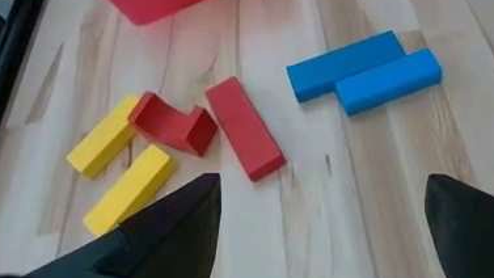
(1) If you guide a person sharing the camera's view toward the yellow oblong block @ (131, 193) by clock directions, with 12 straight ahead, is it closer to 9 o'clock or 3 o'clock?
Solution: 9 o'clock
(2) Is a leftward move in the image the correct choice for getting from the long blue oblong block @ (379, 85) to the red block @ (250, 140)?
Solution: yes
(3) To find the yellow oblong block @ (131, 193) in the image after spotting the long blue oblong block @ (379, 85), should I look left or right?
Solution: left
